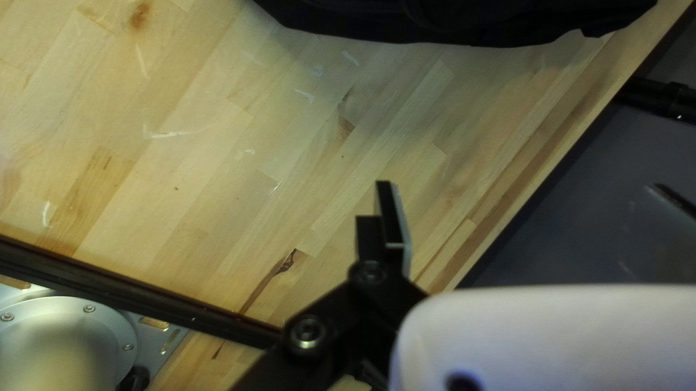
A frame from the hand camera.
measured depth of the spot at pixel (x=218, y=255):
39.1 centimetres
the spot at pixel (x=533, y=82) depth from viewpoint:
45.3 centimetres
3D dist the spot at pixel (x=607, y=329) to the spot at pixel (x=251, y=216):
33.9 centimetres
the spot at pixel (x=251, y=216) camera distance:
38.7 centimetres
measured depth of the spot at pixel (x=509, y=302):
8.8 centimetres
